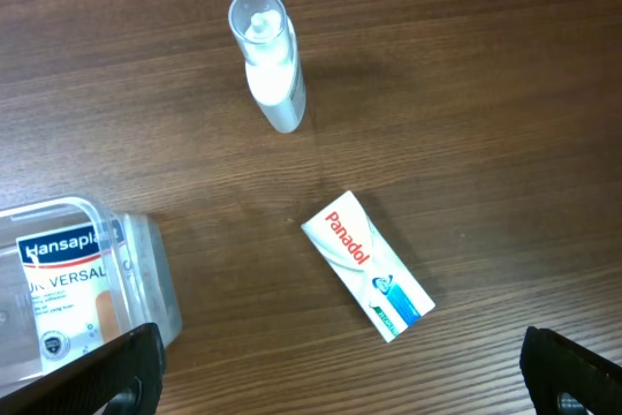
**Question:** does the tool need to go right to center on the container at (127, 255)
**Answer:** no

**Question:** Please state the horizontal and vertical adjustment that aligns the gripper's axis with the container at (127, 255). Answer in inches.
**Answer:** left by 6.4 inches / down by 2.8 inches

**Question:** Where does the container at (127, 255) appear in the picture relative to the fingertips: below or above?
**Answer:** above

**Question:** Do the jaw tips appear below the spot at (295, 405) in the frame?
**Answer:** no

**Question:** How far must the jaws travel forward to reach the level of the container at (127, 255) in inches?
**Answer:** 6.1 inches

